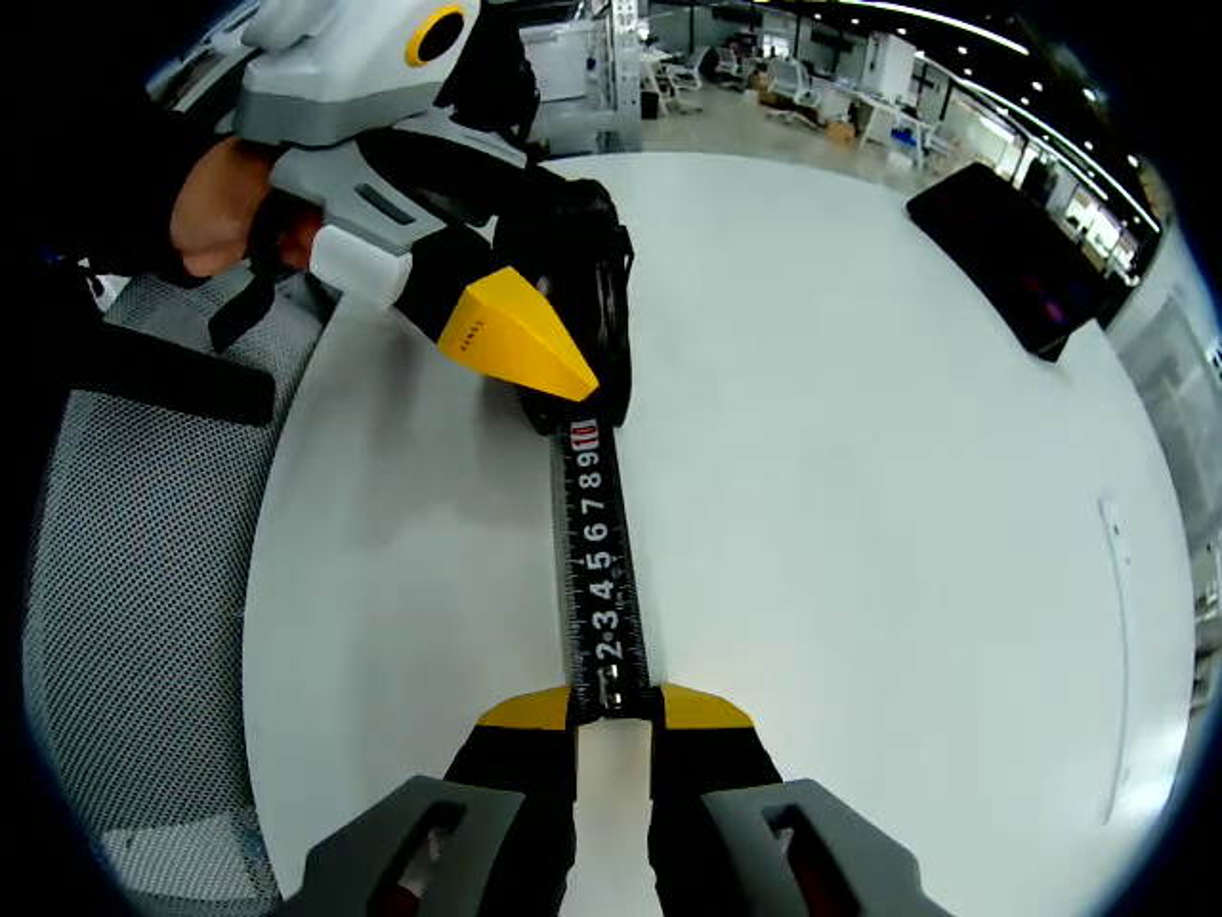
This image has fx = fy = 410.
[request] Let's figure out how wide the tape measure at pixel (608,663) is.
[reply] roughly 23 mm
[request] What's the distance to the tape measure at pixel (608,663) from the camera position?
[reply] roughly 110 mm
